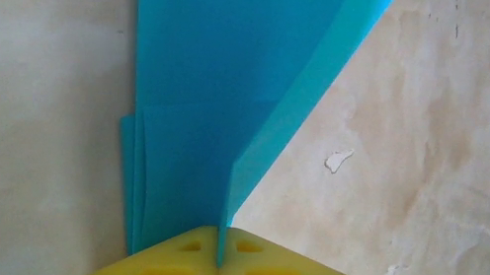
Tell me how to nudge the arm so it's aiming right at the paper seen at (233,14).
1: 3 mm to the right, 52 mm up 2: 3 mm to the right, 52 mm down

1

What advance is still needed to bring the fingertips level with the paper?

19 mm

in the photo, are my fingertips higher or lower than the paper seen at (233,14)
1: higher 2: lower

2

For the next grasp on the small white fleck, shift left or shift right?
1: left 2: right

2

